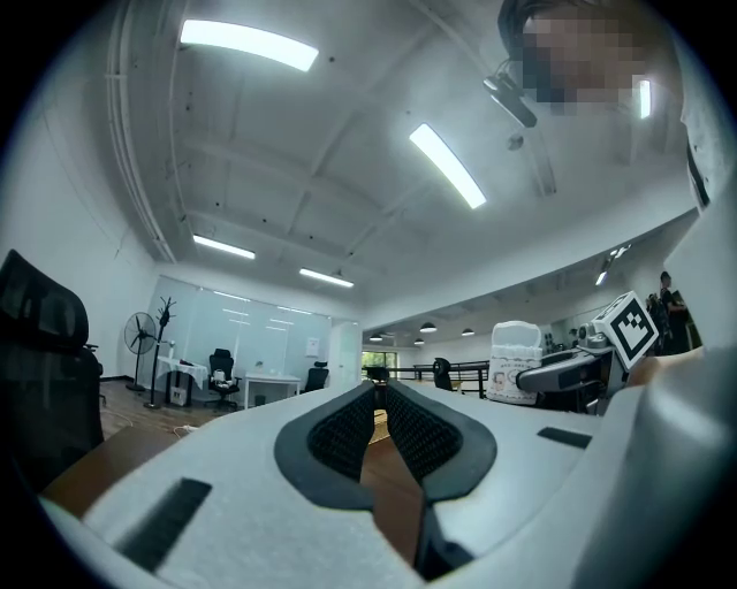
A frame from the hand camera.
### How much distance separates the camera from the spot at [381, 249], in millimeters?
approximately 4056 mm

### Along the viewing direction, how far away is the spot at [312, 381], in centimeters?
approximately 348.0 cm

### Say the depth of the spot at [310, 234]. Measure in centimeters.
approximately 356.0 cm

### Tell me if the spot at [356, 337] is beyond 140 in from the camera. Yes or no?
yes

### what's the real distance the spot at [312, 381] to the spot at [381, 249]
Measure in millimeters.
approximately 3416 mm

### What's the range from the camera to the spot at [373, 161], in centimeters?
approximately 220.3 cm

